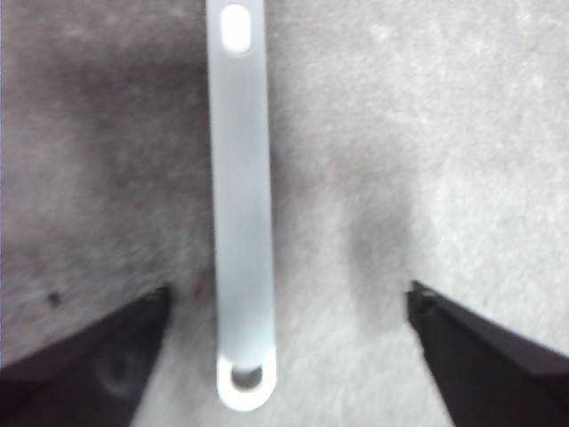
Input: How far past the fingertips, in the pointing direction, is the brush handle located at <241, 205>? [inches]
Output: Around 0.5 in to go.
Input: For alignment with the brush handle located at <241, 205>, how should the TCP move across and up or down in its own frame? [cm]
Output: The gripper should go 1.7 cm to the left and 2.7 cm up.
